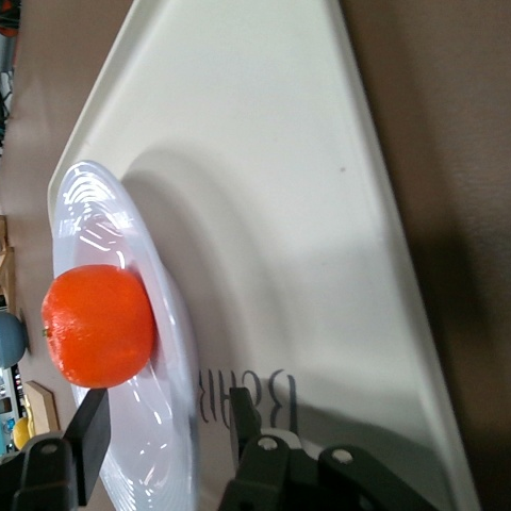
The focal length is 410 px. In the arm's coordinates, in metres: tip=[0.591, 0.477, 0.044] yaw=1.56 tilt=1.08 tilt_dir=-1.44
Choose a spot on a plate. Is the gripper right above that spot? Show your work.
Plate: at (148, 473)
Spot straight below the gripper: (175, 404)
Error right in the image ≈ -0.059 m
Error up in the image ≈ -0.082 m
Image right, in the arm's axes = (cos(yaw), sin(yaw)) = (cos(1.56), sin(1.56)) = (0.011, 1.000)
Image up, in the arm's axes = (-sin(yaw), cos(yaw)) = (-1.000, 0.011)
Move = error right × image right + error up × image up = -0.059 × (0.011, 1.000) + (-0.082) × (-1.000, 0.011) = (0.081, -0.060) m
New position = tip + move = (0.591, 0.477) + (0.081, -0.060) = (0.672, 0.417) m
Length of the move = √(0.081² + (-0.060)²) = 0.101 m
Lined up (within 0.02 m)? 0.101 ≥ 0.02, so no
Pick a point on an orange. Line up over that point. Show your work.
Orange: at (97, 313)
Spot straight below the gripper: (175, 404)
Error right in the image ≈ -0.080 m
Error up in the image ≈ 0.014 m
Image right, in the arm's axes = (cos(yaw), sin(yaw)) = (cos(1.56), sin(1.56)) = (0.011, 1.000)
Image up, in the arm's axes = (-sin(yaw), cos(yaw)) = (-1.000, 0.011)
Move = error right × image right + error up × image up = -0.080 × (0.011, 1.000) + 0.014 × (-1.000, 0.011) = (-0.015, -0.080) m
New position = tip + move = (0.591, 0.477) + (-0.015, -0.080) = (0.576, 0.397) m
Length of the move = √((-0.015)² + (-0.080)²) = 0.081 m
Lined up before moving (within 0.02 m)? 0.081 ≥ 0.02, so no
